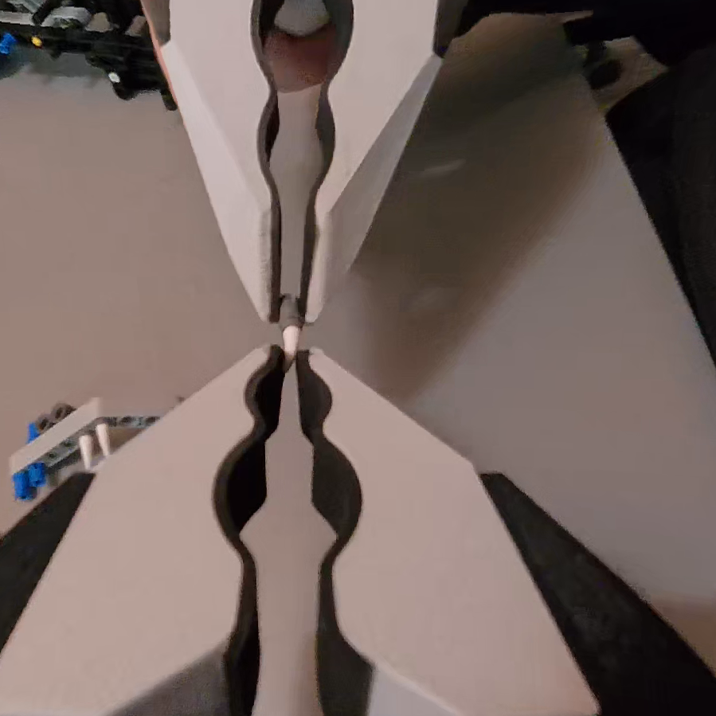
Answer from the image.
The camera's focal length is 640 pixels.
I'd like to know how much farther the spot at <280, 567> is than the spot at <197, 62> from where the camera is.
=> Something like 3.5 cm.
